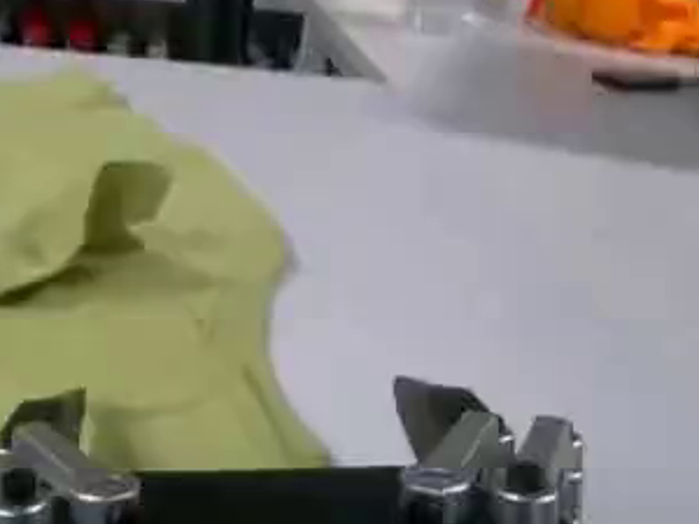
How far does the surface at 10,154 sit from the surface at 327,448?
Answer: 24.1 centimetres
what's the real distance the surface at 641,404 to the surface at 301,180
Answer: 21.6 centimetres
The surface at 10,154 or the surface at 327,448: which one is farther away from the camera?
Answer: The surface at 10,154
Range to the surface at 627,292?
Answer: 40.3 centimetres
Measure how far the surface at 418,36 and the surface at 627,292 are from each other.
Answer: 53.8 centimetres
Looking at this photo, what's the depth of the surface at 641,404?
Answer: 31.8 centimetres
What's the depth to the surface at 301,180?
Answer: 44.8 centimetres
